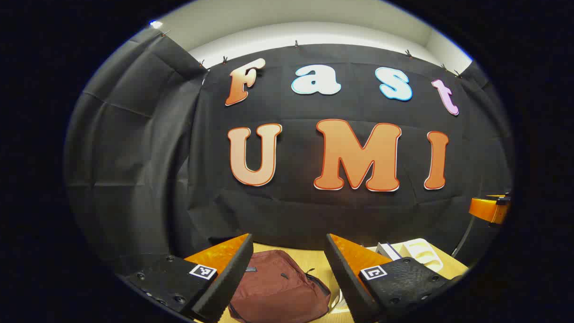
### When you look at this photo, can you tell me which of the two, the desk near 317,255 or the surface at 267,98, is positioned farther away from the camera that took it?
surface at 267,98

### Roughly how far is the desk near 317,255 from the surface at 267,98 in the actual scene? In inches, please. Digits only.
37.7

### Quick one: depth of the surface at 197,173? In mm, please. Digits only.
753

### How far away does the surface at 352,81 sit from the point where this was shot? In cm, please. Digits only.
70.2

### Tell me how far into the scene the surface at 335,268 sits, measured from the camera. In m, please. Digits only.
0.079

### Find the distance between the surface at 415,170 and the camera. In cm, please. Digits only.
50.9

